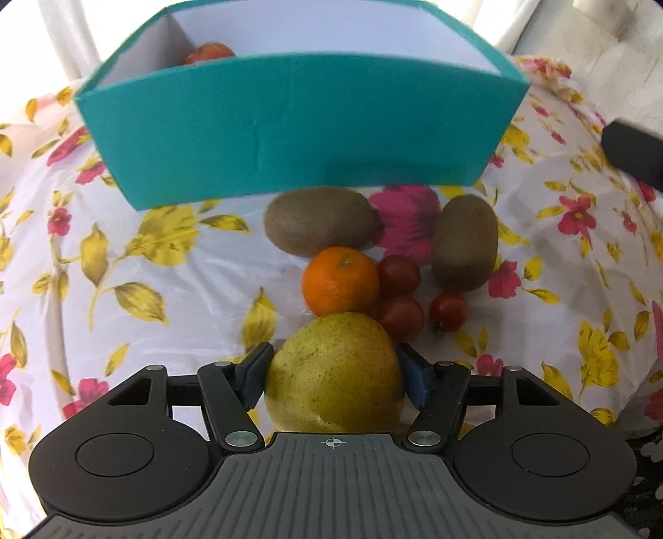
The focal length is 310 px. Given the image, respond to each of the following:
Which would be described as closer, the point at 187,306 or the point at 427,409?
the point at 427,409

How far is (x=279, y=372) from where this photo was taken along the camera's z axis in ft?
0.36

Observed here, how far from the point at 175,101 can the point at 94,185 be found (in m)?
0.15

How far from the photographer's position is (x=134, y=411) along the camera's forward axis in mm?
64

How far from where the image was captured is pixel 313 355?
107 millimetres

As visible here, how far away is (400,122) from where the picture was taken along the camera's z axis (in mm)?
171

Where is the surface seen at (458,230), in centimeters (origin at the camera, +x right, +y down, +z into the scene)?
(7.8, -2.7, 18.1)

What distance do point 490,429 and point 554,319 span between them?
0.19 meters

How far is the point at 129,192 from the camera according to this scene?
184 mm

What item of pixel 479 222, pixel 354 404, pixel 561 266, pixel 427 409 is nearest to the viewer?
pixel 427 409

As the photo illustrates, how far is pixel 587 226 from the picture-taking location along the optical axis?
244mm

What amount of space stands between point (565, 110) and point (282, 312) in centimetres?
56.7

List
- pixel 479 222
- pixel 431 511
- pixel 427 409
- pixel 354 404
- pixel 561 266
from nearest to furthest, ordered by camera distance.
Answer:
pixel 431 511 → pixel 427 409 → pixel 354 404 → pixel 479 222 → pixel 561 266

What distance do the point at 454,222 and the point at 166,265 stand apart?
190 millimetres

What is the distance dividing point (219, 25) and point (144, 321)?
0.993 ft

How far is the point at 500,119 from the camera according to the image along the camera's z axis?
6.79 inches

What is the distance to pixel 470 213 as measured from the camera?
0.607ft

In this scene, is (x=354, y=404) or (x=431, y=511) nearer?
(x=431, y=511)

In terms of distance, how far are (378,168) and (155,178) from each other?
156mm

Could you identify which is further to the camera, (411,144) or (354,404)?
(411,144)

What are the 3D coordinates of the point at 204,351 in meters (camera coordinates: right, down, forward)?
(-0.074, 0.045, 0.165)

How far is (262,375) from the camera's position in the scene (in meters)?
0.12

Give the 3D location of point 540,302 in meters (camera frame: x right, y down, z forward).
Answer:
(0.158, 0.022, 0.198)
